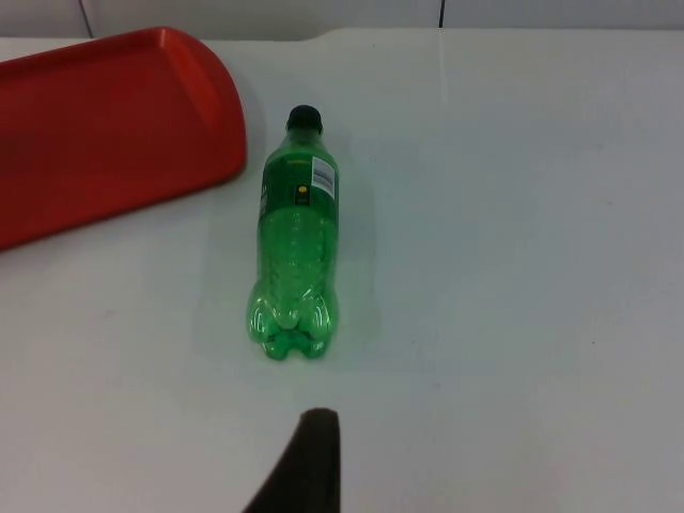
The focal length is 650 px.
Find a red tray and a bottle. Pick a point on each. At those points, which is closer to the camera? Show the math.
Red tray: pixel (120, 123), depth: about 62.1 cm
Bottle: pixel (293, 301), depth: about 42.6 cm
Depths: 42.6 < 62.1
Closer to the camera: bottle
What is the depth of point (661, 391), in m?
0.44
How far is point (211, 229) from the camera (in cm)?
53.7
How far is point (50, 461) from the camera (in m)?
0.41
